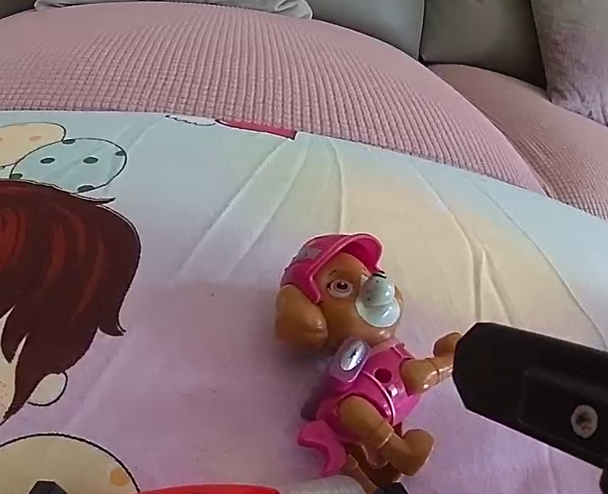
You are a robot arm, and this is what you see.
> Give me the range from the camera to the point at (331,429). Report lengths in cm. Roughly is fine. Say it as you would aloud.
twelve centimetres
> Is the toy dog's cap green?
No, it's pink.
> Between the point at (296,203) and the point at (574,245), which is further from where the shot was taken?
the point at (574,245)
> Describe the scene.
A small plastic toy dog in pink lies on a pastel cloth printed with cartoon artwork, including reddish-brown hair. Behind it are pink ribbed fabric and grey cushioned seating. A black gripper part reaches in from the right.
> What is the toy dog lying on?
A pastel printed cloth
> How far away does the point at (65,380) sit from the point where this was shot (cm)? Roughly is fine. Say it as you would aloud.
twelve centimetres
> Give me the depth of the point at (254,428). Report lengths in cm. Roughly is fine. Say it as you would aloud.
thirteen centimetres
